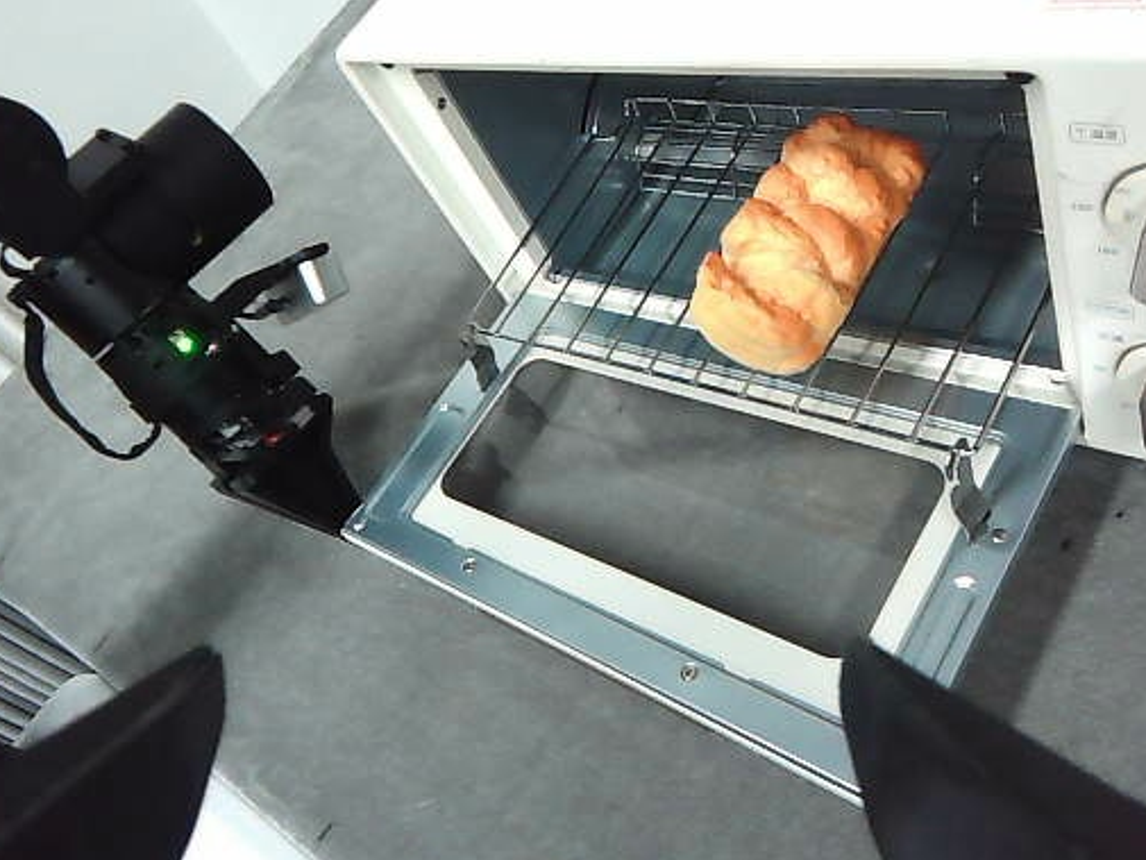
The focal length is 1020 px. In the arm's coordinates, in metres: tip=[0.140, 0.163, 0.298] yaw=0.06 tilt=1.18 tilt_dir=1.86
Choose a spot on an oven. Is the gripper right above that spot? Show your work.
Oven: pixel (697, 523)
Going straight down, the gripper lands: below the picture
Error right in the picture ~ -0.058 m
Error up in the picture ~ 0.227 m
Picture right, in the arm's axes = (cos(yaw), sin(yaw)) = (cos(0.06), sin(0.06)) = (0.998, 0.060)
Picture up, in the arm's axes = (-sin(yaw), cos(yaw)) = (-0.060, 0.998)
Move = error right * picture right + error up * picture up = -0.058 * (0.998, 0.060) + 0.227 * (-0.060, 0.998) = (-0.072, 0.223) m
Target = tip + move = (0.140, 0.163) + (-0.072, 0.223) = (0.068, 0.386) m
Distance to move = sqrt((-0.072)**2 + 0.223**2) = 0.234 m
Lined up (within 0.02 m)? 0.234 >= 0.02, so no
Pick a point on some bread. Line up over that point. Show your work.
Bread: pixel (797, 253)
Going straight down, the gripper lands: below the picture
Error right in the picture ~ 0.028 m
Error up in the picture ~ 0.235 m
Picture right, in the arm's axes = (cos(yaw), sin(yaw)) = (cos(0.06), sin(0.06)) = (0.998, 0.060)
Picture up, in the arm's axes = (-sin(yaw), cos(yaw)) = (-0.060, 0.998)
Move = error right * picture right + error up * picture up = 0.028 * (0.998, 0.060) + 0.235 * (-0.060, 0.998) = (0.014, 0.236) m
Target = tip + move = (0.140, 0.163) + (0.014, 0.236) = (0.154, 0.399) m
Distance to move = sqrt(0.014**2 + 0.236**2) = 0.236 m
Lined up before moving (within 0.02 m)? 0.236 >= 0.02, so no
